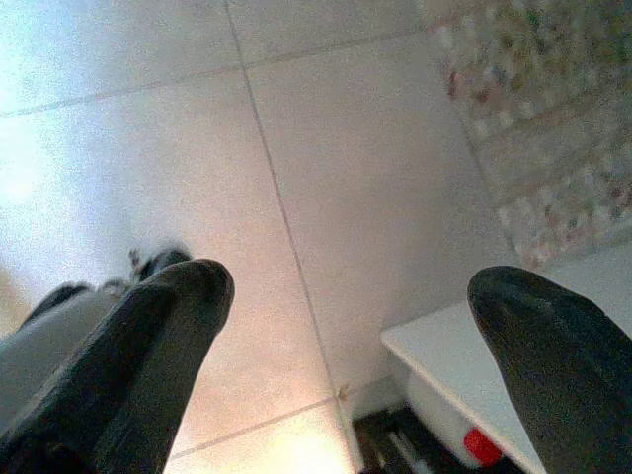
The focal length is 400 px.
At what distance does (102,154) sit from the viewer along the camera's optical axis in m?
0.600

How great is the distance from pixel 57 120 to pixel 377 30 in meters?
0.532

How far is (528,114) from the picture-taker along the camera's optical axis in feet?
2.519

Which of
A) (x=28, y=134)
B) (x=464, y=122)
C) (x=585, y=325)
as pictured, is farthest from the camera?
(x=464, y=122)

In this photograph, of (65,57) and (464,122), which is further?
(464,122)

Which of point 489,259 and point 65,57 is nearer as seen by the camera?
point 65,57

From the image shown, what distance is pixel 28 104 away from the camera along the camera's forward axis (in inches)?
22.73

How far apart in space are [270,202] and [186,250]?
0.154 meters

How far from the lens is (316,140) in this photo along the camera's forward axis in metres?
0.668

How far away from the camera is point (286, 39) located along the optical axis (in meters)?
0.647

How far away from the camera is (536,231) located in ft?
2.580

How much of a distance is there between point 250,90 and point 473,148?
0.421 meters

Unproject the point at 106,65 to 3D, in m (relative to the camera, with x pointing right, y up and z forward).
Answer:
(-0.313, 0.252, 0.593)

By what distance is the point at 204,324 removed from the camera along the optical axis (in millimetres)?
92

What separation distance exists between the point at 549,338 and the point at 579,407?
1.2 cm

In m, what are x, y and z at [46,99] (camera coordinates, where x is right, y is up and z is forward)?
(-0.393, 0.198, 0.581)

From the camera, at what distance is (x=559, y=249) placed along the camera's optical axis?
80.0cm

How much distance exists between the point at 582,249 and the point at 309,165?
0.596m

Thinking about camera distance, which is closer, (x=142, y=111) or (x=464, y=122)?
(x=142, y=111)

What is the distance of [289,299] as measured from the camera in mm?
676

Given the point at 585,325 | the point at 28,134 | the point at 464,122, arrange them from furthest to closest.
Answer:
1. the point at 464,122
2. the point at 28,134
3. the point at 585,325

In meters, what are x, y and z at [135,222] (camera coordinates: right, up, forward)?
(-0.278, 0.017, 0.616)

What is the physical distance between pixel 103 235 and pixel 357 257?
41.2cm
